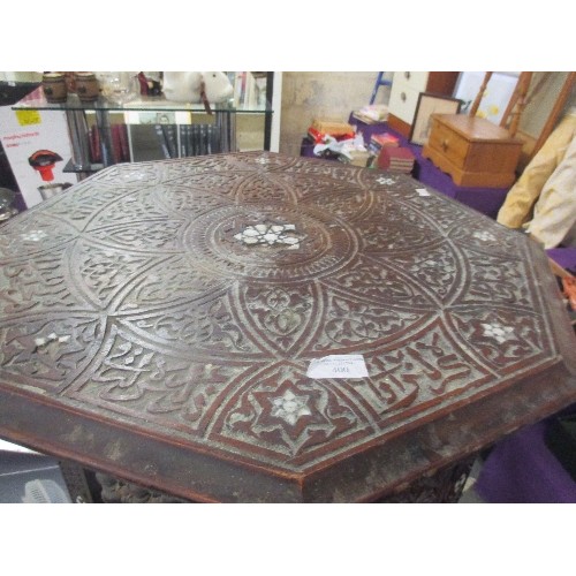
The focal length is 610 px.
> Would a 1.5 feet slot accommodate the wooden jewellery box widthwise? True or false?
True
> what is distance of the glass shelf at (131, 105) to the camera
About 6.2 feet
